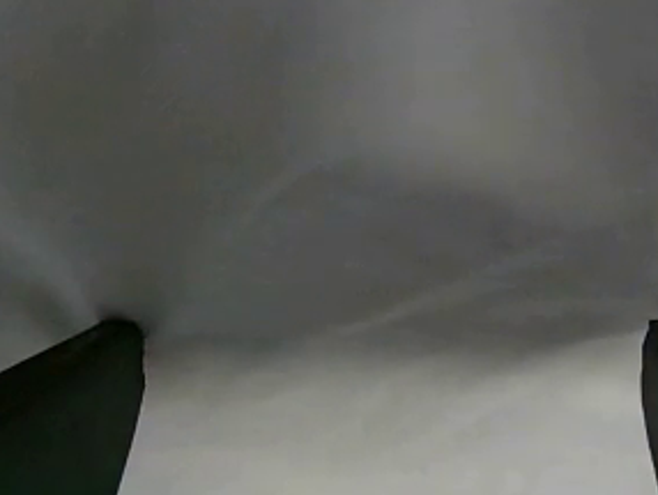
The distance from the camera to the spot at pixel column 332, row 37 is 9.5 cm.
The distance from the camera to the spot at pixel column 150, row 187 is 11.6 cm.
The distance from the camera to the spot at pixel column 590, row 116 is 10.5 cm.
